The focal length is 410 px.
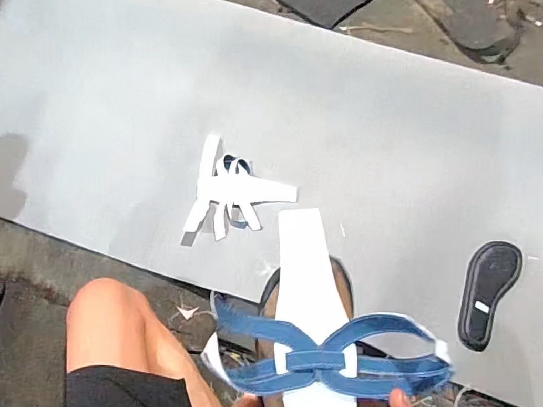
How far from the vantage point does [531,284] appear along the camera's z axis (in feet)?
2.604

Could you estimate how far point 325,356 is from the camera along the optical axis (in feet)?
1.001

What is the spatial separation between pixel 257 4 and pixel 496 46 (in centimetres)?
64.5

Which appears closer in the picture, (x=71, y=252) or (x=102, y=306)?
(x=102, y=306)

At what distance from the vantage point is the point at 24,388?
0.614 m

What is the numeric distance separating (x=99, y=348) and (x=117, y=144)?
0.458 meters

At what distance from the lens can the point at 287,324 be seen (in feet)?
1.060

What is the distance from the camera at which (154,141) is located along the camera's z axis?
0.855 m

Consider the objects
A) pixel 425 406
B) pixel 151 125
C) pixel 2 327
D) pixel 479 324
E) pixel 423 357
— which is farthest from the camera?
pixel 151 125

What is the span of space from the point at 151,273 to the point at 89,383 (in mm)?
237

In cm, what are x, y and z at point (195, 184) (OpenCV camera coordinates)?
(-15.5, -3.4, 80.3)

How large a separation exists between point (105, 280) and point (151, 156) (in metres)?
0.322

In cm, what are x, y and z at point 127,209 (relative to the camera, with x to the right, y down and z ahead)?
(-28.5, 1.4, 77.2)

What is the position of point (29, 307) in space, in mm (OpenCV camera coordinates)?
(-417, 180, 654)

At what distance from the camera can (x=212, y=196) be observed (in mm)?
792

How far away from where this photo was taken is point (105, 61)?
3.129ft

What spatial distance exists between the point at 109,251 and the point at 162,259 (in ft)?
0.350

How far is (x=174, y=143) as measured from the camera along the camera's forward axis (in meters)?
0.850

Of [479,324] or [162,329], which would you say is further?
[479,324]

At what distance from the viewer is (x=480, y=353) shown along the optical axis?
2.376 ft

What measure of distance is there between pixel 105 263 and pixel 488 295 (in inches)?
27.99

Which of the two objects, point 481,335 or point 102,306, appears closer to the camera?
point 102,306

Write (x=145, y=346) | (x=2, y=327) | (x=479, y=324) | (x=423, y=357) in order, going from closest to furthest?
1. (x=423, y=357)
2. (x=145, y=346)
3. (x=2, y=327)
4. (x=479, y=324)
